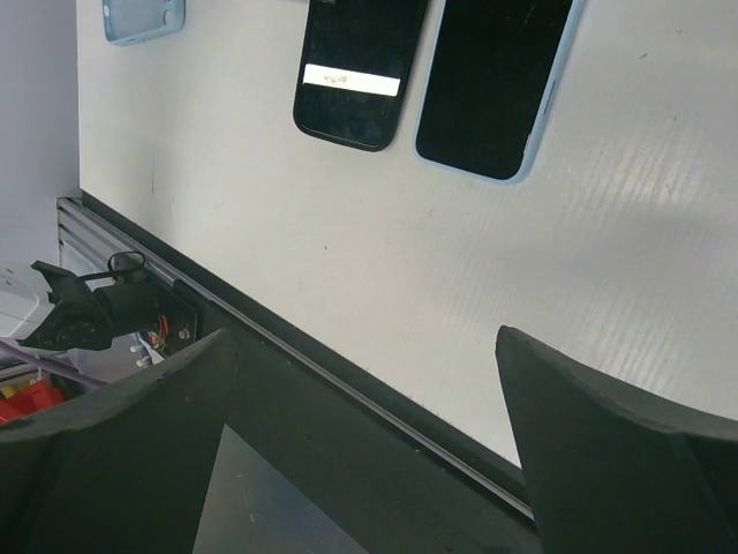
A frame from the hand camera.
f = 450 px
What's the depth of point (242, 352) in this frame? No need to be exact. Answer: 477 mm
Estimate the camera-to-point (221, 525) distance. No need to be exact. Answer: 570 mm
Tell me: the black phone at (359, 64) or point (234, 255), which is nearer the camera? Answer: the black phone at (359, 64)
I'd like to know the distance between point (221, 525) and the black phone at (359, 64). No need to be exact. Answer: 560 mm
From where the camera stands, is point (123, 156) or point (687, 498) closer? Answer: point (687, 498)
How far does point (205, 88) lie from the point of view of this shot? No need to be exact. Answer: 446 mm
